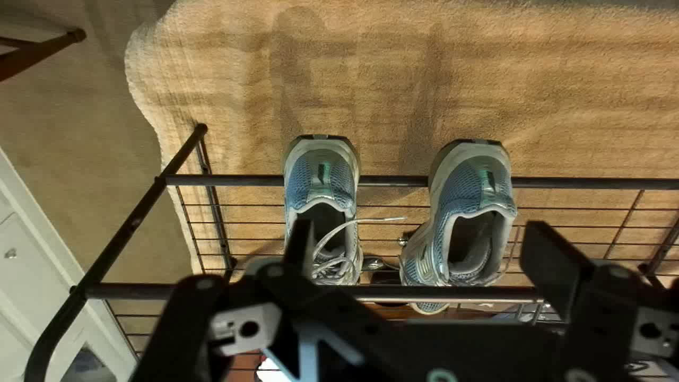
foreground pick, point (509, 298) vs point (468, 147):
point (509, 298)
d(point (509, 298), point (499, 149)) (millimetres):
154
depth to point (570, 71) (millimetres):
514
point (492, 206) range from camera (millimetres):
364
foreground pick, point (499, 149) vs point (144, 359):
point (144, 359)
